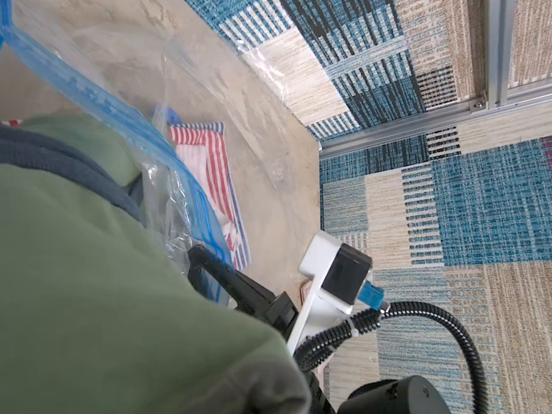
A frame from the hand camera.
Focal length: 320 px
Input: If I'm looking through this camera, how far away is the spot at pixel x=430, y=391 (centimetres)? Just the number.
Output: 21.3
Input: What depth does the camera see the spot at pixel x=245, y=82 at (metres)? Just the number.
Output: 0.567
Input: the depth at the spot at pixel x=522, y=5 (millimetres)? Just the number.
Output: 475
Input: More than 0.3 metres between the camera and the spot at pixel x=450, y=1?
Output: Yes
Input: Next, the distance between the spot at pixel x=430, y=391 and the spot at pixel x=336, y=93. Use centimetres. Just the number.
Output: 57.2
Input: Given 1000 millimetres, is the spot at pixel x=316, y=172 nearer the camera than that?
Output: Yes
